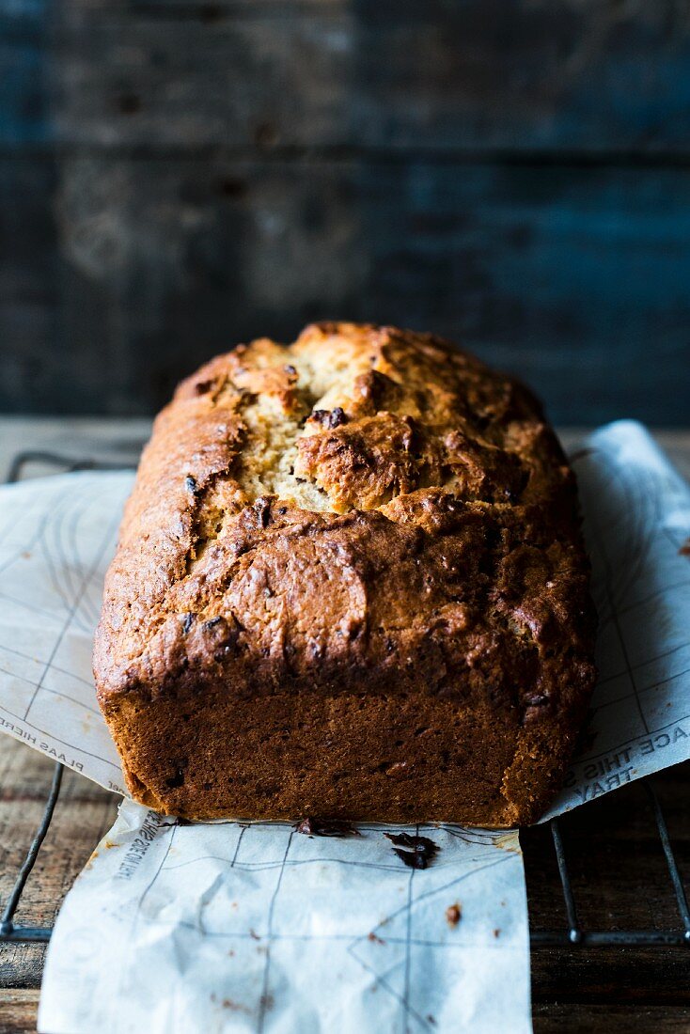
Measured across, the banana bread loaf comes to 12.4 centimetres.
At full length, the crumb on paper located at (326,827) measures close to 1.7 centimetres.
